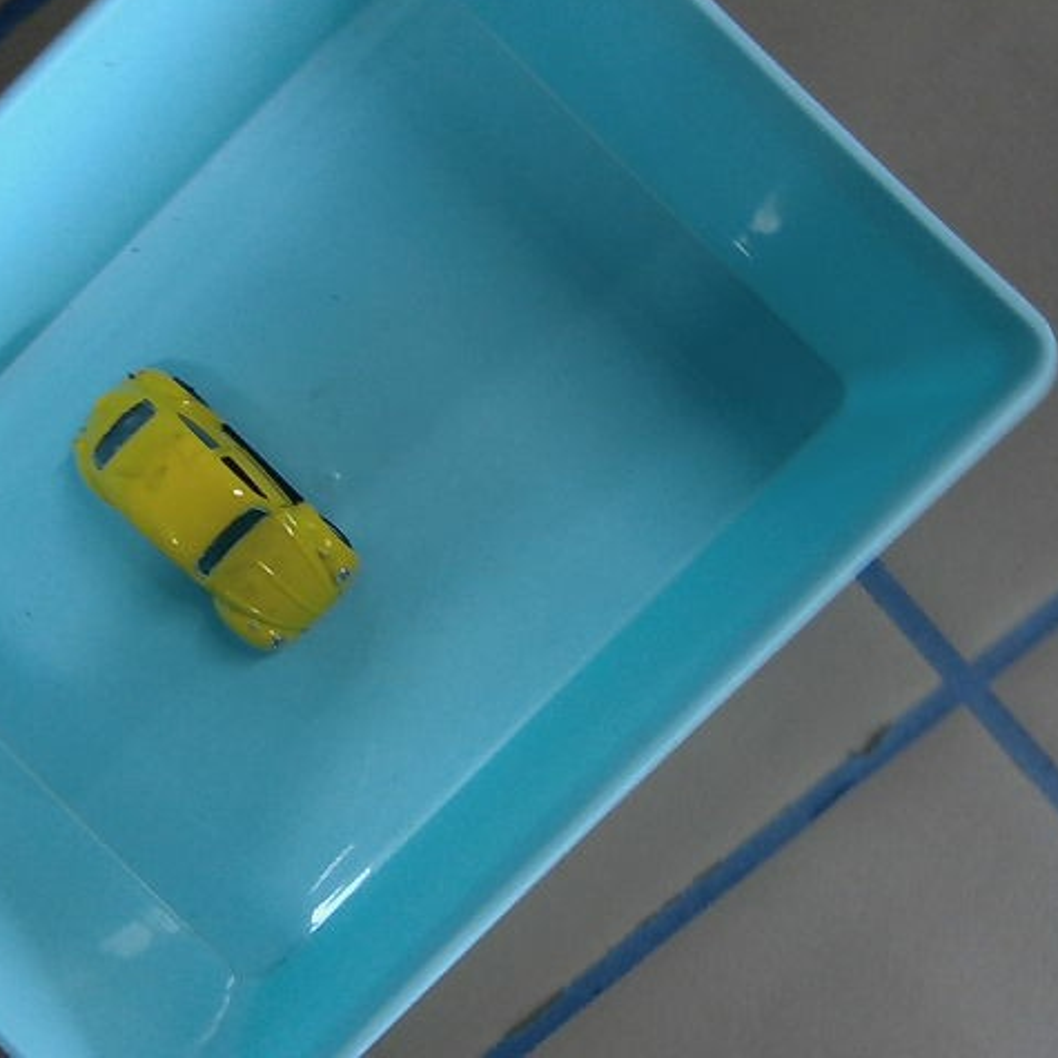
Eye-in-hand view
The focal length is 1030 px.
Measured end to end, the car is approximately 10.7 centimetres.
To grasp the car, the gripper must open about 4.6 centimetres.
